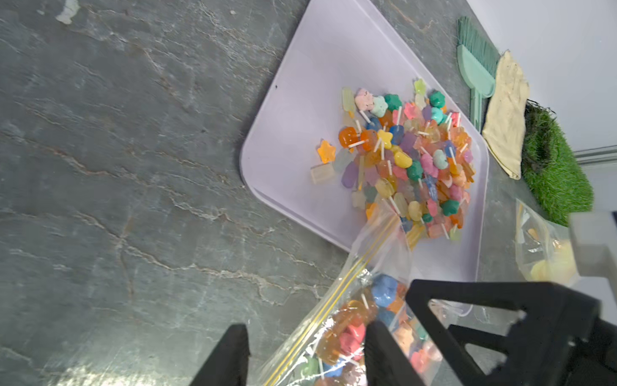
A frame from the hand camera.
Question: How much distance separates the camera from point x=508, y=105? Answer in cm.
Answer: about 56.7cm

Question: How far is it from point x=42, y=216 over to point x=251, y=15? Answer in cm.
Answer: about 21.7cm

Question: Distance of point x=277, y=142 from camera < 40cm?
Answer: yes

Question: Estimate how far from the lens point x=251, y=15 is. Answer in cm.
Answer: about 25.4cm

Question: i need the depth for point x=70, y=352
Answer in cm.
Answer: about 16.9cm

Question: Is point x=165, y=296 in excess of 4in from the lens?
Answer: yes

